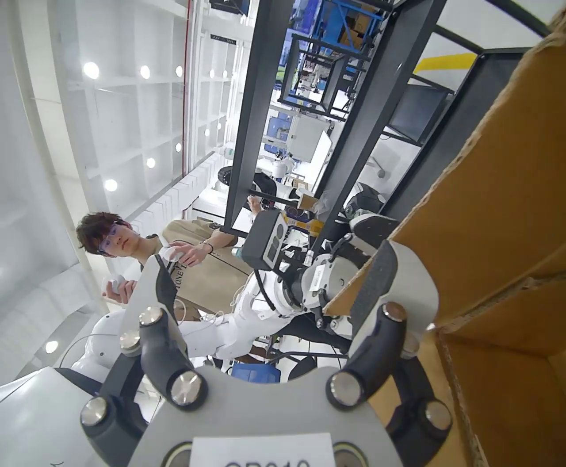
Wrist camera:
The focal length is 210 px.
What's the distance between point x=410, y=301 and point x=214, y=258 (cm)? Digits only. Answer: 86.2
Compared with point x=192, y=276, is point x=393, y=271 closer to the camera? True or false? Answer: True
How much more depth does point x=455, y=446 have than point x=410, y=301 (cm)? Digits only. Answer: 6.1
